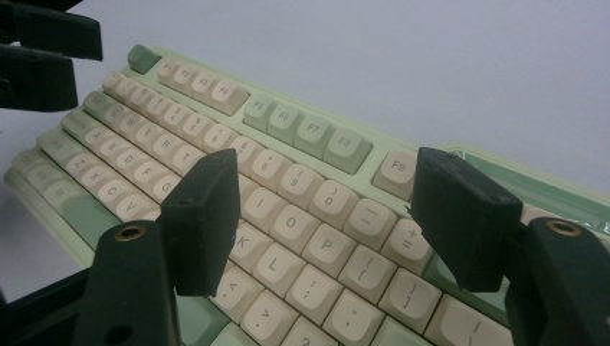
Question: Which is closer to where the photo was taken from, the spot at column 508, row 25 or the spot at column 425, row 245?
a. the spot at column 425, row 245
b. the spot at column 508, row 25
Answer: a

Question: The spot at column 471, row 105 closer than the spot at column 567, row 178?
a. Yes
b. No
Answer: b

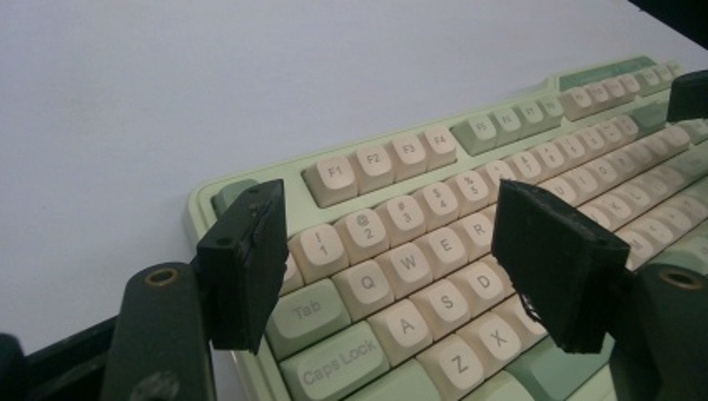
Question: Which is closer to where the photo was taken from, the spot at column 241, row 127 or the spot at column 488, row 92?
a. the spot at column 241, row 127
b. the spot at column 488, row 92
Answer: a

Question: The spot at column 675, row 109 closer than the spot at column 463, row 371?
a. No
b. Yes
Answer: a

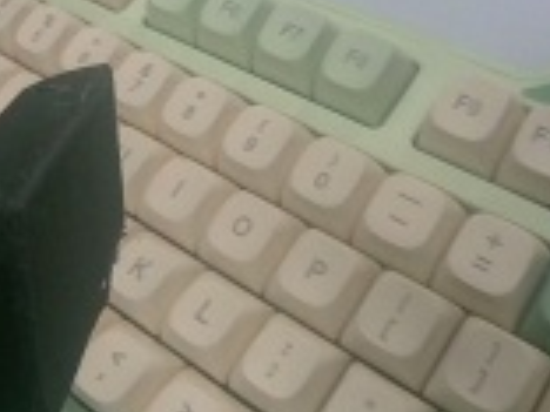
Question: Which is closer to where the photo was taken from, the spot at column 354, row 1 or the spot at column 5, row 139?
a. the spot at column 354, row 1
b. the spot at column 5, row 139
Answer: b

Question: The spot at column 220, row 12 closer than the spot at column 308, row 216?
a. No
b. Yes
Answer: a

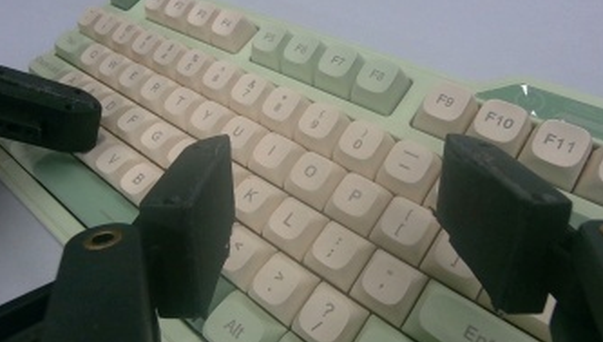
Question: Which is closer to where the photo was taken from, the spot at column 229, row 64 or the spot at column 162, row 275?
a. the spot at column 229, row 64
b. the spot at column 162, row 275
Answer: b

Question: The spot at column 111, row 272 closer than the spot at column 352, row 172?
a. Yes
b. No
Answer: a

